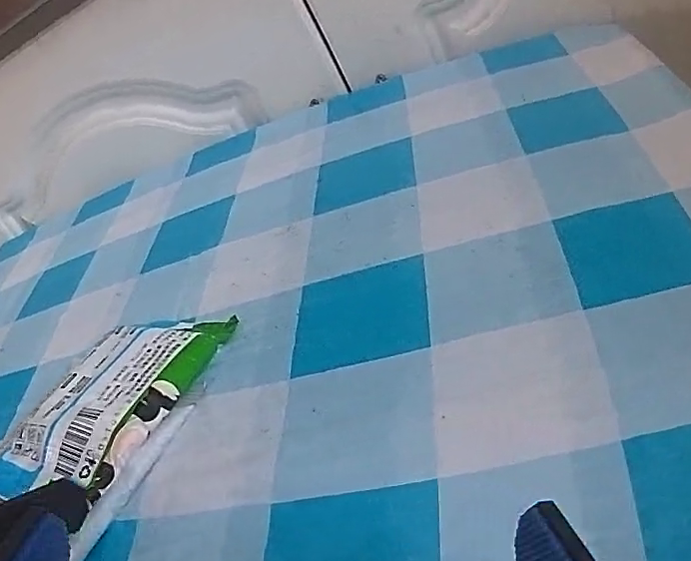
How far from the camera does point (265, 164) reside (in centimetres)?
39.7

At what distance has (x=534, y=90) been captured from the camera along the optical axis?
0.337 meters

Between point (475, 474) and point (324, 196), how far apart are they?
0.637 ft

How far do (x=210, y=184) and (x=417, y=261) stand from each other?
0.199 m

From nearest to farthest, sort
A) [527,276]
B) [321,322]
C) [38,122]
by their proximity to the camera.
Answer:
[527,276] < [321,322] < [38,122]

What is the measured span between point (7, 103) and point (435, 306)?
16.10 inches

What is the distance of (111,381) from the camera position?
0.240 m

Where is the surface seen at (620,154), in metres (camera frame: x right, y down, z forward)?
(0.128, -0.061, 0.264)

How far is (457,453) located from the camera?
18.2cm

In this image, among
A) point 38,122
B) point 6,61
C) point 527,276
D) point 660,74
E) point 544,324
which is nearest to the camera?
point 544,324

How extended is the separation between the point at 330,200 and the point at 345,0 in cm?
16.9

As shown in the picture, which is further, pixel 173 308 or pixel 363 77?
pixel 363 77

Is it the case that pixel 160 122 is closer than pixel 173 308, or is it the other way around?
pixel 173 308

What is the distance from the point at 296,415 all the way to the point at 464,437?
65 millimetres

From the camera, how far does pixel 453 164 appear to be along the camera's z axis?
0.307 m

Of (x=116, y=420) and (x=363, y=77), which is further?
(x=363, y=77)

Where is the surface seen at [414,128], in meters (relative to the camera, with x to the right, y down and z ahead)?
(0.041, -0.089, 0.353)

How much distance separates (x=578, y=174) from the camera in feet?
0.866

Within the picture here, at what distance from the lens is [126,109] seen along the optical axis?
1.485ft

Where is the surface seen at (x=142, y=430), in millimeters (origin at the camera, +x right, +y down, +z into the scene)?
(-77, 56, 220)

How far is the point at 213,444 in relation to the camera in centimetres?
22.3

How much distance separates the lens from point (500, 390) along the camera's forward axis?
0.193 metres

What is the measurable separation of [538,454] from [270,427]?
0.322 ft
